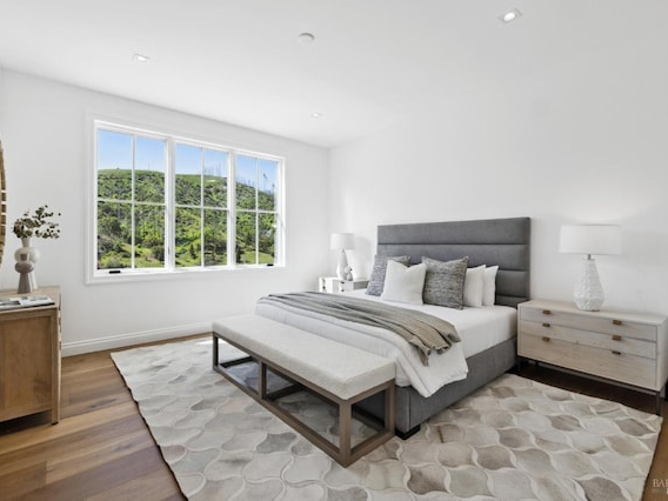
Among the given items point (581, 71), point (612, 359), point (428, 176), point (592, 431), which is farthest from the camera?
point (428, 176)

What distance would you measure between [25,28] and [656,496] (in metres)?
4.74

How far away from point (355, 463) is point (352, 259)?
3.56m

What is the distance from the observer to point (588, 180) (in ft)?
10.2

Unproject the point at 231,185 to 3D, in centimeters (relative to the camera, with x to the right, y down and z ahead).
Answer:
(-140, -88, 459)

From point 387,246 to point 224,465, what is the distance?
3283 millimetres

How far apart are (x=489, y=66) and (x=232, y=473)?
3.61 meters

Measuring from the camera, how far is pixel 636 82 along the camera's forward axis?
9.36ft

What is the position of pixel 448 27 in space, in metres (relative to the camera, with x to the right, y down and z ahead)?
(0.82, -1.61, 2.54)

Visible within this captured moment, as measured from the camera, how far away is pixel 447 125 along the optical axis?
4.04 meters

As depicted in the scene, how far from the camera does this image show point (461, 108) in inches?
154

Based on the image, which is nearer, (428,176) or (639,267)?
(639,267)

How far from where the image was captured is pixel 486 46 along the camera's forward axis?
279cm

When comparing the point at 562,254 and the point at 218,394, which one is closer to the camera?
the point at 218,394

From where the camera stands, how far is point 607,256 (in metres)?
3.02

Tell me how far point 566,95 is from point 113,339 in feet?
16.4

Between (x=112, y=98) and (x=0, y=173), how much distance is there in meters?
1.44

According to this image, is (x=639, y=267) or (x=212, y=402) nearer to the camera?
(x=212, y=402)

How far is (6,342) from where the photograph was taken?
6.48 ft

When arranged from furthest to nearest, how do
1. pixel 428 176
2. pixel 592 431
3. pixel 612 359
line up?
pixel 428 176 → pixel 612 359 → pixel 592 431

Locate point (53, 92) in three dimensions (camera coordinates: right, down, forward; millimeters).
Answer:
(-2732, -1538, 3221)

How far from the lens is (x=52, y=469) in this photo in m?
1.70

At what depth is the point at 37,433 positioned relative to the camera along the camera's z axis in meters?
2.02
